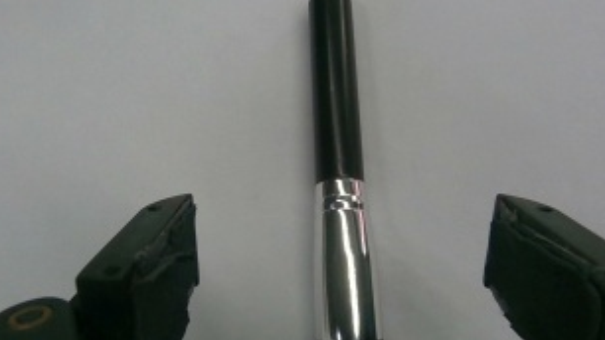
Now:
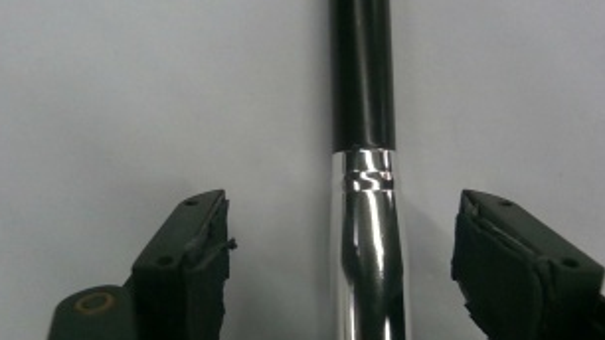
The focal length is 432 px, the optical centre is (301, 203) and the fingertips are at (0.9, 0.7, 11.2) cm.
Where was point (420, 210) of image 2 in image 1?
[387, 232]
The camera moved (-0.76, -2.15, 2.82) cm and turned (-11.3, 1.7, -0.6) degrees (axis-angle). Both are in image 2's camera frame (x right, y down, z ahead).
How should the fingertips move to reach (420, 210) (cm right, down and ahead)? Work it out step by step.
Match in image 1: (387, 232)
Lens distortion: small
Corrected for the turn = (387, 232) rotated by (11.3, -1.7, 0.6) degrees = (374, 147)
Shift in y = 147 − 210 = -63 px
Pixels from centre = 147 − 203 = -56 px
Depth = (focal length × move down − pixels from centre × move ahead) / shift = (432 × (-2.15) − (-56) × 2.82) / (-63) = (-928.8 − (-157.92)) / (-63) = -770.88 / (-63) = 12.2 cm
Right of the camera = (x − centre x) × depth / focal length = (420 − 301) × 12.2 / 432 = 3.4 cm
Down from the camera = (y − centre y) × depth / focal length = (210 − 203) × 12.2 / 432 = 0.2 cm
Offset = (right, down, depth) − fingertips = (3.4, 0.2, 12.2) − (0.9, 0.7, 11.2) = (2.5, -0.5, 1.0) cm
Between the fingers? maybe
